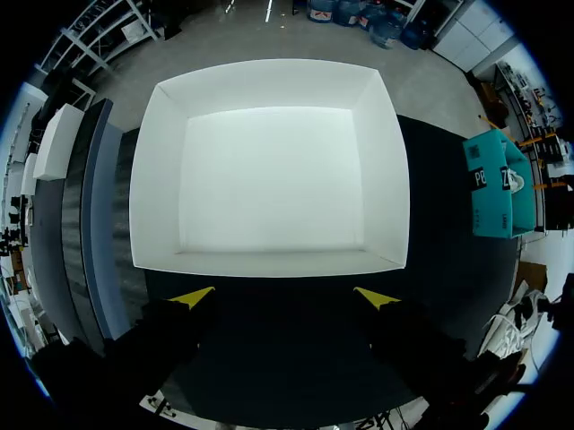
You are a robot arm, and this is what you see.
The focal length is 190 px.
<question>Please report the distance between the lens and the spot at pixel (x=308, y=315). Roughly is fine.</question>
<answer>35 cm</answer>
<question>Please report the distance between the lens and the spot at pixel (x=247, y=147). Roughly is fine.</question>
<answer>35 cm</answer>
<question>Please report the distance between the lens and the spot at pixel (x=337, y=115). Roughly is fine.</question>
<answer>35 cm</answer>
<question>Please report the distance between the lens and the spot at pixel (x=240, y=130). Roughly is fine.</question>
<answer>35 cm</answer>
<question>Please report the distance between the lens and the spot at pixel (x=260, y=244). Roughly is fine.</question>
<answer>35 cm</answer>
